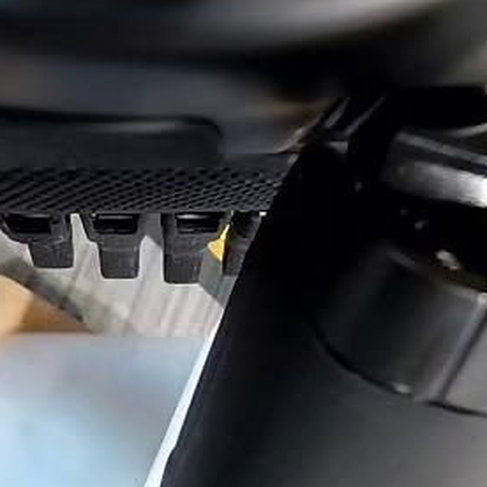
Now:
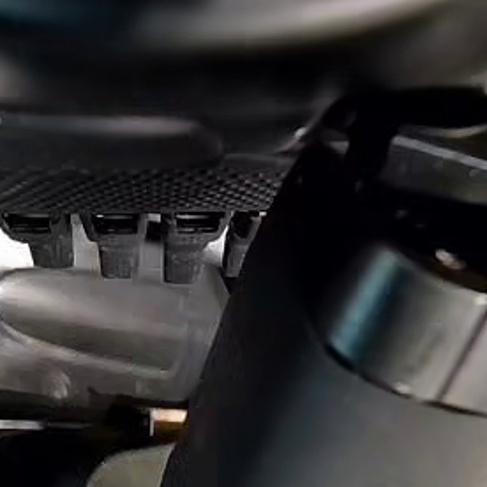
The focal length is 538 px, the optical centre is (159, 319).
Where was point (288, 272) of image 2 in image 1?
on the gripper
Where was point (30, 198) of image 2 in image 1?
on the gripper
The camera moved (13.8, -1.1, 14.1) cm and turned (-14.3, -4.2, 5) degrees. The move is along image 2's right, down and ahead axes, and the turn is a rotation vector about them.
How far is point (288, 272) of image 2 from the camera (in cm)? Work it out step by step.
Same point in image 1: it moves with the camera, so can't triangulate
Depth by eye ≈ 6.9 cm
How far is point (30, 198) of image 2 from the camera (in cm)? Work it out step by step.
Same point in image 1: it moves with the camera, so can't triangulate
Depth by eye ≈ 9.7 cm
